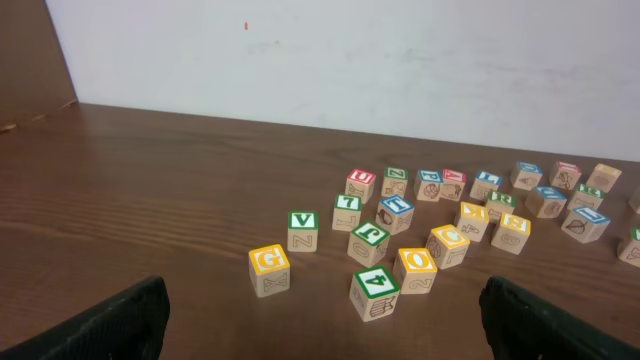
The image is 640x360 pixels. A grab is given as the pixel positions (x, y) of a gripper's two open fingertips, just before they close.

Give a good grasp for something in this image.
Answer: [[348, 271], [394, 335]]

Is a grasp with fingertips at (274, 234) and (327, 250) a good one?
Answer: Yes

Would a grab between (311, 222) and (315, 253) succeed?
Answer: Yes

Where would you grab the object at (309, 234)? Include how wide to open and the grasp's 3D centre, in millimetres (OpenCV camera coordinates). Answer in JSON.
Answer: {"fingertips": [[278, 236], [325, 238]], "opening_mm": 50, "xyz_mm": [-21, 60, 345]}

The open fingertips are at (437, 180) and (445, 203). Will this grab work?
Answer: Yes

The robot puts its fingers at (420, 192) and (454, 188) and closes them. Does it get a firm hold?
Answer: No

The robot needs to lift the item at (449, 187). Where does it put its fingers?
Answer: [[413, 195], [466, 197]]

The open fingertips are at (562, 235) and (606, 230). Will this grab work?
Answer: Yes

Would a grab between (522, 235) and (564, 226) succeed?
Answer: No

